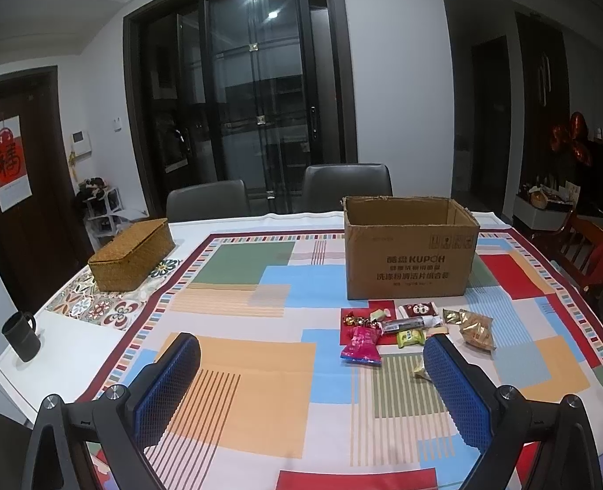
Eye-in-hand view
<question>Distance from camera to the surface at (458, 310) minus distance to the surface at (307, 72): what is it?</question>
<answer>Just about -37.8 inches.</answer>
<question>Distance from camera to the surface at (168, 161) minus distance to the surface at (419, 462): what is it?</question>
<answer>Just about 71.2 inches.</answer>
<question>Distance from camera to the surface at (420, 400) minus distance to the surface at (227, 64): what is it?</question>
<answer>Just about -45.0 inches.</answer>
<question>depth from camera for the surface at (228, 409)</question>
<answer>Close to 11.9 inches.</answer>
